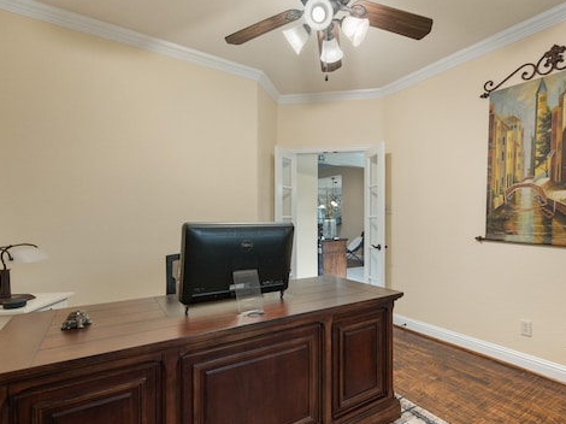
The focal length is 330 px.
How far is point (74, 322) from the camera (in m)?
1.35
